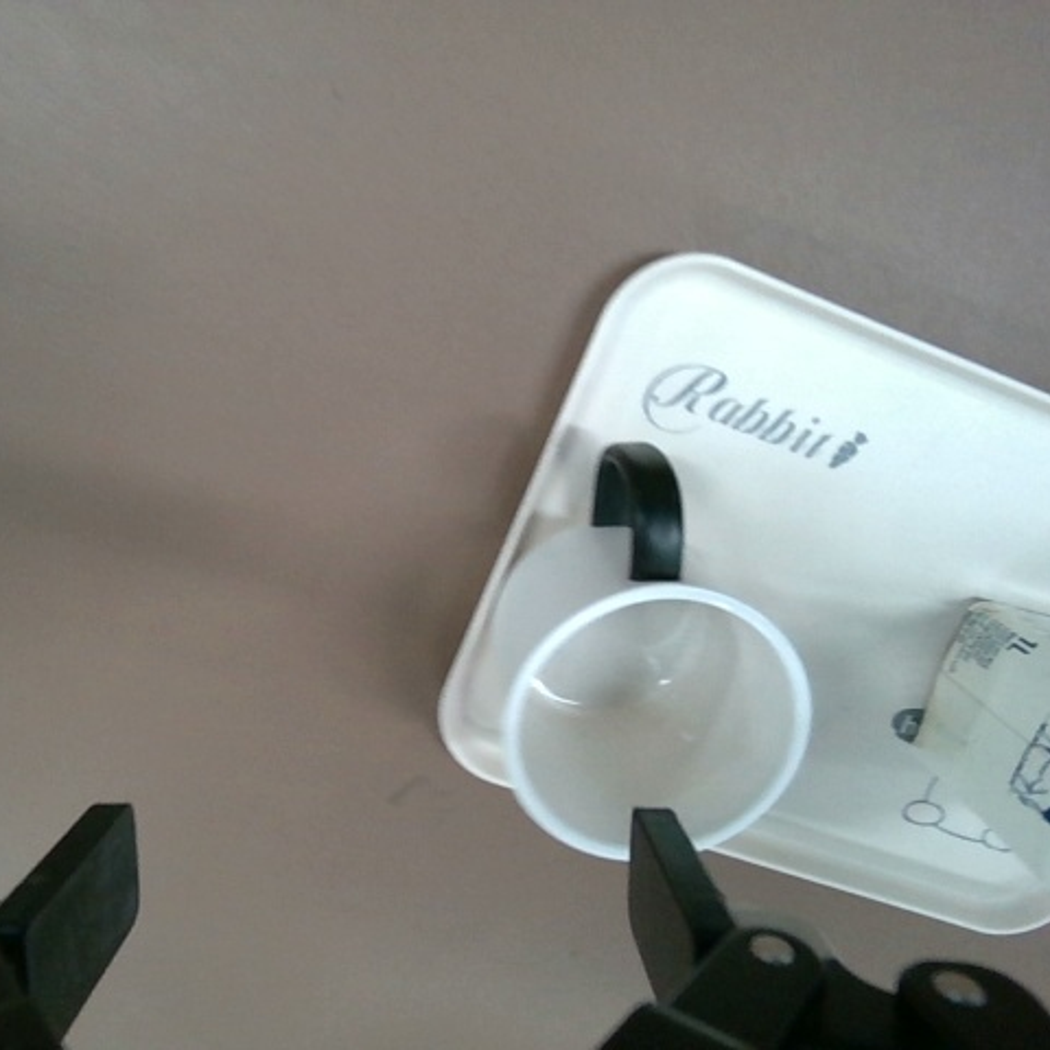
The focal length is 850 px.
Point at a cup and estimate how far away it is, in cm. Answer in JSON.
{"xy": [659, 694], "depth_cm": 34.5}
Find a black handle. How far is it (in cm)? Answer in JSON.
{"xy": [635, 482], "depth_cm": 25.8}
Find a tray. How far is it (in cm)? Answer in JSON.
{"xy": [878, 482], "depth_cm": 32.8}
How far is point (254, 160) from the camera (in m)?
0.289
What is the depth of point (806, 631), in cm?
34.8
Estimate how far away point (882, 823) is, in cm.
37.7
